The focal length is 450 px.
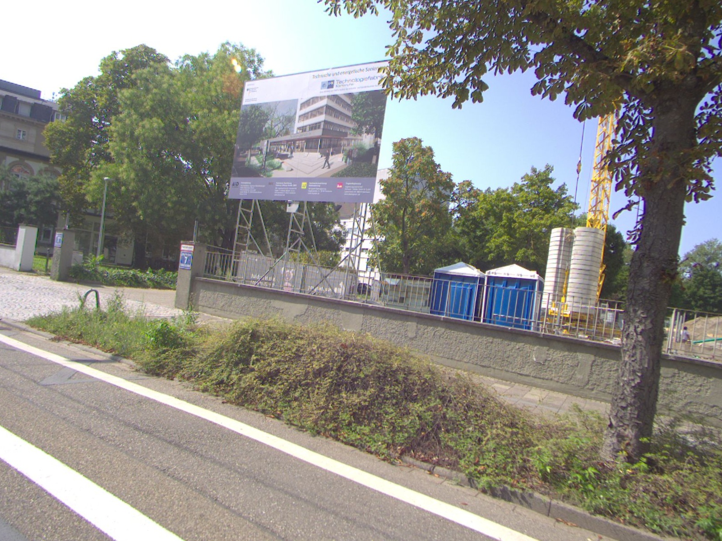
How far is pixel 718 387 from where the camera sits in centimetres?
705

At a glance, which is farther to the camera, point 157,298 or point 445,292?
point 157,298

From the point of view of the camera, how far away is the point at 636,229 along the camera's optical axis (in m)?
4.84

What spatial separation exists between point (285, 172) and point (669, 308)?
400 inches

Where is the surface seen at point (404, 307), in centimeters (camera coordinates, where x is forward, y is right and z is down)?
(1121, 109, 91)

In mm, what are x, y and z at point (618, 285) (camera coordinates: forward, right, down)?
(64183, 36572, 2032)

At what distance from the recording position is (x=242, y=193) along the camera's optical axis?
13.3m

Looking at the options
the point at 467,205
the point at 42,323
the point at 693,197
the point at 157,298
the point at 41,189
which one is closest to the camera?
the point at 693,197

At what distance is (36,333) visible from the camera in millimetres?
7885

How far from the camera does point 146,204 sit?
2307 cm

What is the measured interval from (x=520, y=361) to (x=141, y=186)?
840 inches

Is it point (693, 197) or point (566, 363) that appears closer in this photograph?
point (693, 197)

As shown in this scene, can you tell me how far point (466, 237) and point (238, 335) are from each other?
41560 mm

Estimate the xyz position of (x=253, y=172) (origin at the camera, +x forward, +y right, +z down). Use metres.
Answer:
(13.13, -3.17, -2.77)

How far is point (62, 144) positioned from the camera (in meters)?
29.7

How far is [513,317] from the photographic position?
29.1 feet

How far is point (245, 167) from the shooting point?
13290mm

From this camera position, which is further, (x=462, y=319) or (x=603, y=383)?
(x=462, y=319)

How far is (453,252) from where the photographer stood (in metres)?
41.4

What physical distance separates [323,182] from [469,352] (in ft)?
18.8

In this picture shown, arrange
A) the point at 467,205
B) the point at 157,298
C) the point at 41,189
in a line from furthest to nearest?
the point at 467,205, the point at 41,189, the point at 157,298

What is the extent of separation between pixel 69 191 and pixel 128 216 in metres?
7.14

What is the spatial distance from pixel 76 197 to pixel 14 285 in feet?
64.3
